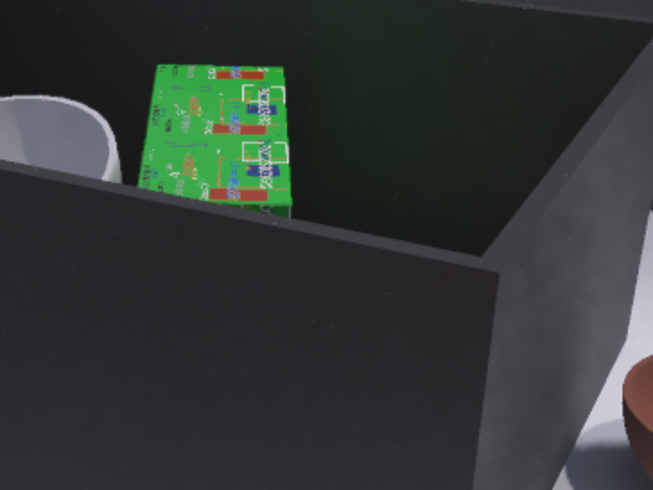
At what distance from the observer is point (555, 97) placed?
2.216 ft

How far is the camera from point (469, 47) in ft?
2.239

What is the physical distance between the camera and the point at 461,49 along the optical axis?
0.684m

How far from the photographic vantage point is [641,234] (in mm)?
677

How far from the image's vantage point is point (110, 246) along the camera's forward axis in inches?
17.54

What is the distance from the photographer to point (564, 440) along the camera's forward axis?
589mm
